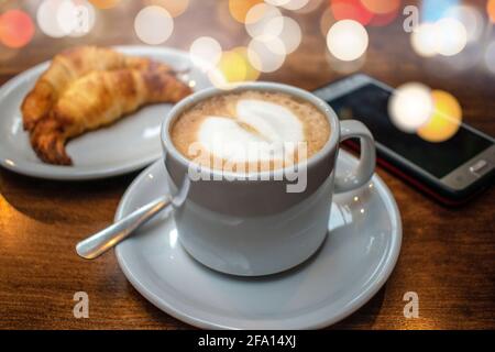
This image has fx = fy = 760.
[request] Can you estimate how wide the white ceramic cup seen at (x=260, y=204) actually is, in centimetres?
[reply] 10.1cm.
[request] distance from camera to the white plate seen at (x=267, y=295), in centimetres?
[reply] 39.9cm.
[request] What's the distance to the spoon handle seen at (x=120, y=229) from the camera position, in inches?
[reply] 16.7in.
